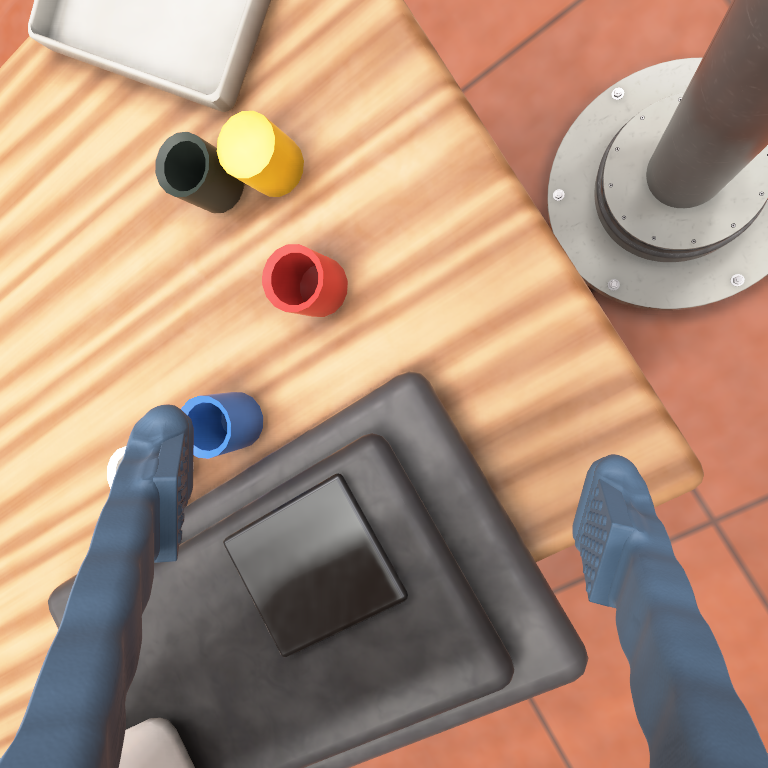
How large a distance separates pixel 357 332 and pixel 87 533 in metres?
0.494

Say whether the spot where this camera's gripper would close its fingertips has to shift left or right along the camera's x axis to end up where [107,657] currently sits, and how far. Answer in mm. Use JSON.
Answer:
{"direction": "left", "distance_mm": 45}

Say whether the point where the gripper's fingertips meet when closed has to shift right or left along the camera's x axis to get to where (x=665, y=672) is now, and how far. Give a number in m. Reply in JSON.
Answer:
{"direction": "right", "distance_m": 0.051}

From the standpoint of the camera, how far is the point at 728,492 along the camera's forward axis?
3.937 ft

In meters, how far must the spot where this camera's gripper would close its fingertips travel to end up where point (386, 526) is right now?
0.366

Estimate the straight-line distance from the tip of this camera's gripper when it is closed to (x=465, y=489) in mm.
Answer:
383

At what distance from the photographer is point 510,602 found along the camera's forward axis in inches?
20.90

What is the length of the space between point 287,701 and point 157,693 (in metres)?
0.170

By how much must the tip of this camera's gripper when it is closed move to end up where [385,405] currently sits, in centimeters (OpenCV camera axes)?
(0.0, -0.6, 38.5)

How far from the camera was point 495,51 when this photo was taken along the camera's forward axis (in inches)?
51.32

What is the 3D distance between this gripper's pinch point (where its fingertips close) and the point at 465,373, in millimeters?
420

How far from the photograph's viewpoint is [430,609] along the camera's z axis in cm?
51.4

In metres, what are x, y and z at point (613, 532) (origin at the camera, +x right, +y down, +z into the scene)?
(0.059, 0.038, 0.137)

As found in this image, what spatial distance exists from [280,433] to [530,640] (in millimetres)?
359

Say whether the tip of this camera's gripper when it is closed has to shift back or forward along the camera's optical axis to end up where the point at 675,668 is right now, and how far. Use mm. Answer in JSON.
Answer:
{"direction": "back", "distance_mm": 77}

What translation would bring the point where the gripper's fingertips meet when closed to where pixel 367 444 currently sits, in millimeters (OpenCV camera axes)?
(-18, 31, 355)

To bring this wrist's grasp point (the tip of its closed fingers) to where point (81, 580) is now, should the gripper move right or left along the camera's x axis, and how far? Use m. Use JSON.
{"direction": "left", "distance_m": 0.057}

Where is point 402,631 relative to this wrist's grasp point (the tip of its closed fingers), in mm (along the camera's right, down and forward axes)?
(16, 216, 349)

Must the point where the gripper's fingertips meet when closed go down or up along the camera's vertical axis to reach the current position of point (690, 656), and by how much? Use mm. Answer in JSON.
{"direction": "down", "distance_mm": 21}

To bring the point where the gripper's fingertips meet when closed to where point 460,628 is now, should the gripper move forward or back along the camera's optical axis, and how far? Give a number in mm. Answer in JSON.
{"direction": "forward", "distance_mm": 332}
